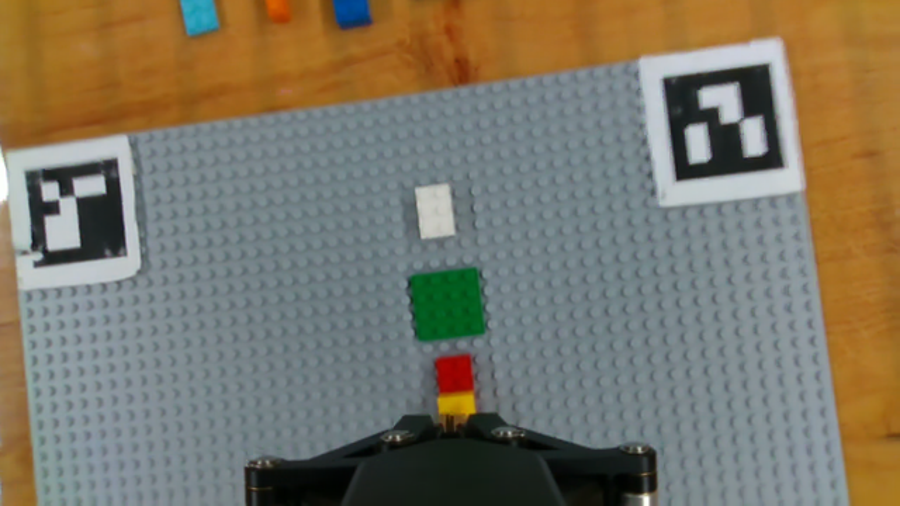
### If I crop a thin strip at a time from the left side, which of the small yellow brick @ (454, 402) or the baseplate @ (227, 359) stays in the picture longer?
the small yellow brick

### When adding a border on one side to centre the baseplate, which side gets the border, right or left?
left

